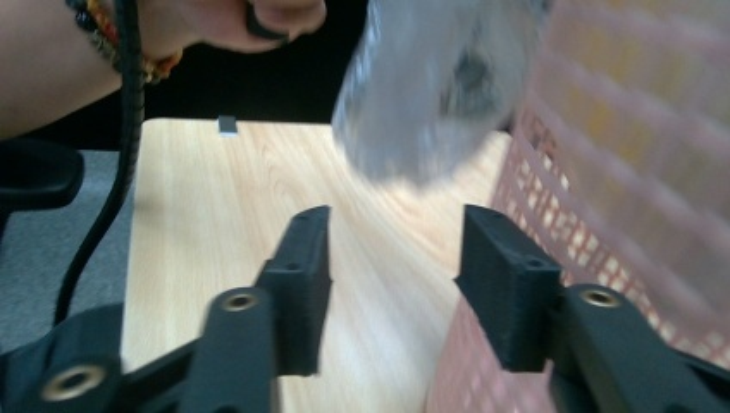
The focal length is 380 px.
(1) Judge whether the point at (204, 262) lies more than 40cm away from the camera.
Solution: No.
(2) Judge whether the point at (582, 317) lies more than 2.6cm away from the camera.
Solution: Yes.
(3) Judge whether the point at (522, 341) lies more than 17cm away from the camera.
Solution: No.
